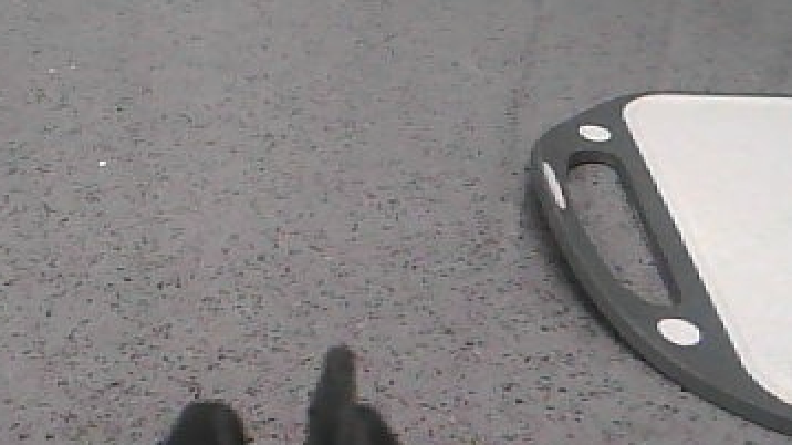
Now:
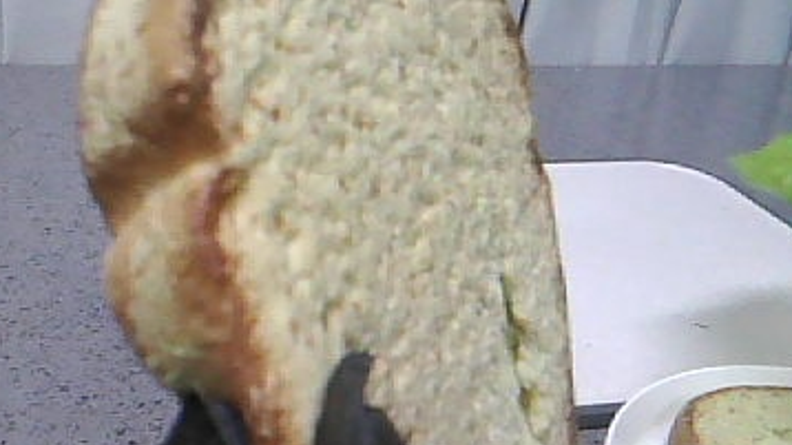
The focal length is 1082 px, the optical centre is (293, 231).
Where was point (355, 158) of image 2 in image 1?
out of view
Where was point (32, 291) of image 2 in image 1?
[413, 218]
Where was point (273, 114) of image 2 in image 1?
moved
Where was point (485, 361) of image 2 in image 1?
out of view
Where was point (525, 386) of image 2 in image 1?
out of view
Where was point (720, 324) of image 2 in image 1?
out of view
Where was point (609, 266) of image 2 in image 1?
out of view
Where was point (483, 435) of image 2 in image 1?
out of view
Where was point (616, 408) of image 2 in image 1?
out of view
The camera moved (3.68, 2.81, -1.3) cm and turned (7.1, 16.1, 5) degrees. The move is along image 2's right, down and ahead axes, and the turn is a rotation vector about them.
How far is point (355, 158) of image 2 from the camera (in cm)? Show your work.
Match in image 1: out of view, so can't triangulate
Depth ≈ 12.8 cm
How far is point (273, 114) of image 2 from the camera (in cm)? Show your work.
Match in image 1: it moved, so can't triangulate
Depth ≈ 11.7 cm
